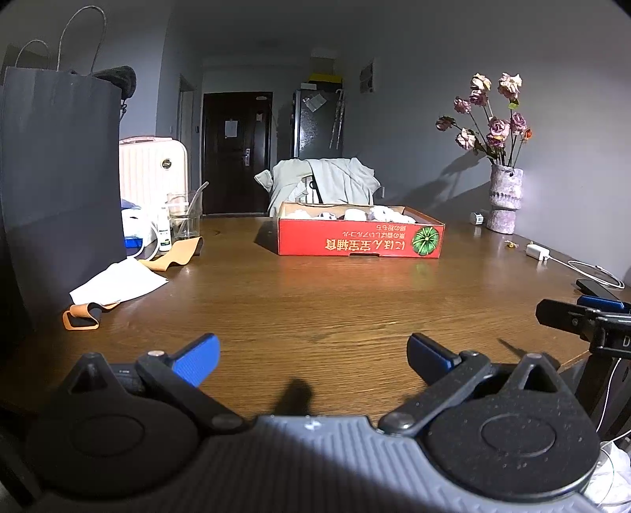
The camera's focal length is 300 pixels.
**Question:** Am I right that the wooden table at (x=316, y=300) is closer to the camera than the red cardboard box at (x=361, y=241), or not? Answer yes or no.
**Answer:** Yes.

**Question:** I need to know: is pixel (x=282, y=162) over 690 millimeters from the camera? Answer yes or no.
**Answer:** Yes.

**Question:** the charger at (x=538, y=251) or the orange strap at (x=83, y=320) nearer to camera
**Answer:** Looks like the orange strap.

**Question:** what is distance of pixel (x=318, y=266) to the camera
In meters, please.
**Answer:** Looks like 0.505 meters.

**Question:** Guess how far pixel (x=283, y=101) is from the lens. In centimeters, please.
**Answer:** I'd estimate 457.6 centimeters.

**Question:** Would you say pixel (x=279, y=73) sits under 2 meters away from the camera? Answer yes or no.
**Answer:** No.

